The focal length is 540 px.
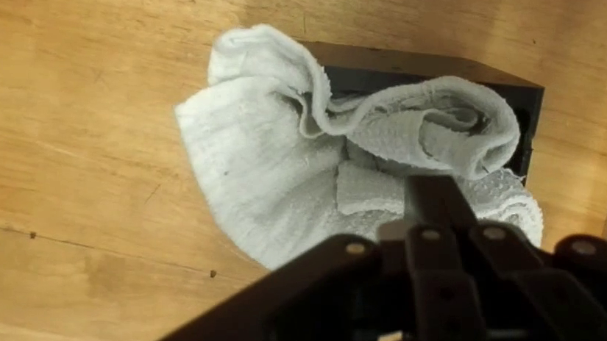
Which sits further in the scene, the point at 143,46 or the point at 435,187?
the point at 143,46

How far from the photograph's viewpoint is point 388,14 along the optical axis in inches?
14.04

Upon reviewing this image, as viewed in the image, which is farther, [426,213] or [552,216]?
[552,216]

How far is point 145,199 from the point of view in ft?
1.312

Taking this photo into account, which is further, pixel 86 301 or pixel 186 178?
pixel 86 301

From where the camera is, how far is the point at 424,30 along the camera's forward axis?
359 mm

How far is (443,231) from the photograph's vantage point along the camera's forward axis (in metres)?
0.128

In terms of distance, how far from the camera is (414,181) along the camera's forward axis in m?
0.162

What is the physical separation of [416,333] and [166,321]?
374mm

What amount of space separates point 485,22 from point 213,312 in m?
0.317

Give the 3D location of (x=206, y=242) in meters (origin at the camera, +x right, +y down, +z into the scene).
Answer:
(-0.071, 0.053, 0.410)

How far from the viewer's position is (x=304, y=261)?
117mm

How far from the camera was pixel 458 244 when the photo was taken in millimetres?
123

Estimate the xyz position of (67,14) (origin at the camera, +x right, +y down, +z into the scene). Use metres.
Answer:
(-0.156, -0.104, 0.362)

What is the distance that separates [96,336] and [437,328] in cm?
40.3

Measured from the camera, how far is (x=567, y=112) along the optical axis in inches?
14.75

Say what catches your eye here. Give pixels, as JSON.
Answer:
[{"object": "towel", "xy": [263, 156]}, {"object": "box", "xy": [405, 62]}]

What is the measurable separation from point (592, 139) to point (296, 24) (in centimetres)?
22.8
